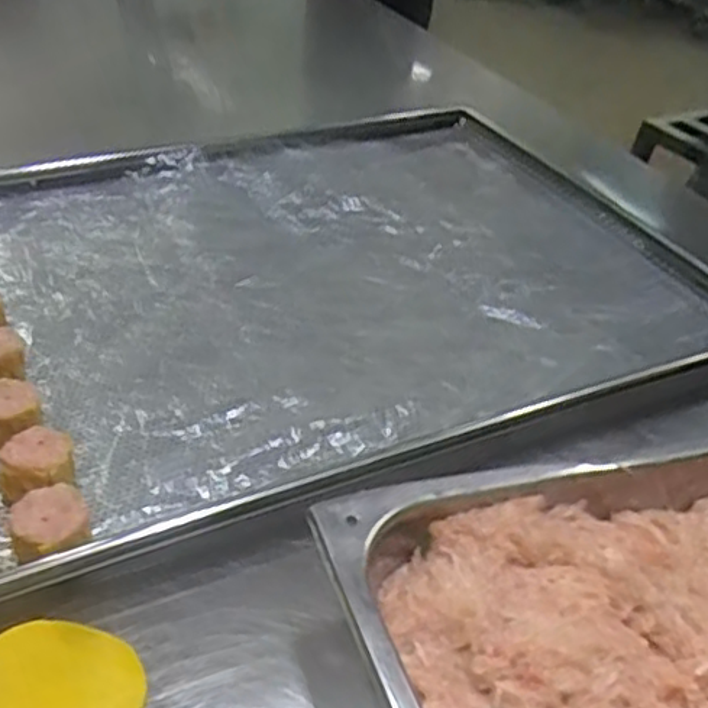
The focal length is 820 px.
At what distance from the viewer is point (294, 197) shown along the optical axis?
0.73m

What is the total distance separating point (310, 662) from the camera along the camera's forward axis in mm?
384

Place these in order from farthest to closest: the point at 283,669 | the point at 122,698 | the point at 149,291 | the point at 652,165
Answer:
the point at 652,165
the point at 149,291
the point at 283,669
the point at 122,698

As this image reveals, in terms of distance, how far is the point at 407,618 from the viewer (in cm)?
34.9

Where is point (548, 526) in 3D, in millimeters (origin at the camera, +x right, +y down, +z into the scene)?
(92, 82, 396)

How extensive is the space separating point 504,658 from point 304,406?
220 millimetres

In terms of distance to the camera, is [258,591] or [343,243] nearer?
[258,591]

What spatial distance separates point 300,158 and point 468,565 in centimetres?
50.2

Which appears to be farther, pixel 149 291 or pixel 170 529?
pixel 149 291

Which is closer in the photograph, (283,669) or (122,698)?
(122,698)

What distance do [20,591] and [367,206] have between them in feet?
1.55

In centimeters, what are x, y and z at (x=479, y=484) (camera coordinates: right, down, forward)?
(6.1, 6.4, 40.6)

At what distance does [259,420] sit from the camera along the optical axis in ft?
1.65

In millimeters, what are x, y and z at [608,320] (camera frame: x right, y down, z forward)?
(192, -24, 649)

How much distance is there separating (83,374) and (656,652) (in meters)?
0.38

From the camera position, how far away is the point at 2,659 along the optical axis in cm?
33.5

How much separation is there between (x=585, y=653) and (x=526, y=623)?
0.03m

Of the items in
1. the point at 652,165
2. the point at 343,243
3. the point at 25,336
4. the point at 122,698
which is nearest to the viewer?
the point at 122,698

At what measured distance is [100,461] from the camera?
1.540 ft

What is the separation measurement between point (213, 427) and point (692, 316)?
1.283ft

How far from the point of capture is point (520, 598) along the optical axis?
361 mm

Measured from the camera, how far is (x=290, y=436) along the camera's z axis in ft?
1.60

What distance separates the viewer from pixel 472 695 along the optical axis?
333 millimetres
